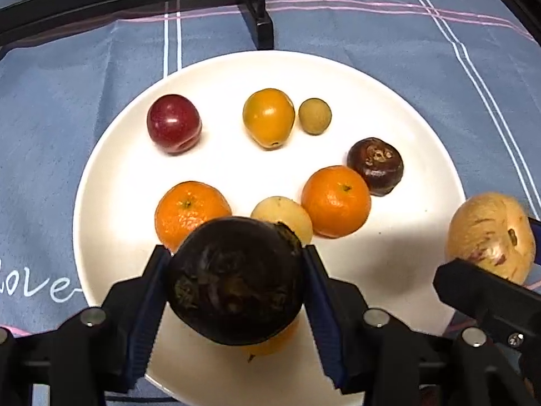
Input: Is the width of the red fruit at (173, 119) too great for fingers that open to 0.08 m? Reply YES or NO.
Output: NO
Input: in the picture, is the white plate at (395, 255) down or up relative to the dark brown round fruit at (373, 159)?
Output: down
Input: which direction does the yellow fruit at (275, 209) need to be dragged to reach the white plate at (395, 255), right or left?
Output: right
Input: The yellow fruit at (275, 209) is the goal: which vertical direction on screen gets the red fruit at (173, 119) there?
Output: down
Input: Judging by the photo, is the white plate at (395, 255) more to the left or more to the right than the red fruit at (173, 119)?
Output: right
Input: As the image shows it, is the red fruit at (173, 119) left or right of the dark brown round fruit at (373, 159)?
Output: left
